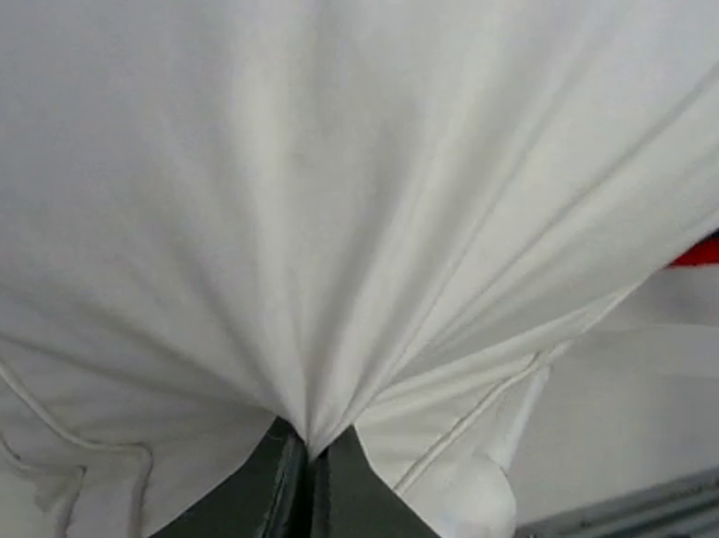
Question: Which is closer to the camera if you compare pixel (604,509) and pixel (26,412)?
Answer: pixel (26,412)

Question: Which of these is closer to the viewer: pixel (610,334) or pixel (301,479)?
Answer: pixel (301,479)

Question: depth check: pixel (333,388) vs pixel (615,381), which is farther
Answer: pixel (615,381)

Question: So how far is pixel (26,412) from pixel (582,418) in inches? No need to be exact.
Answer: 17

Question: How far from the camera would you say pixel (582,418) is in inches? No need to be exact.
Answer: 23

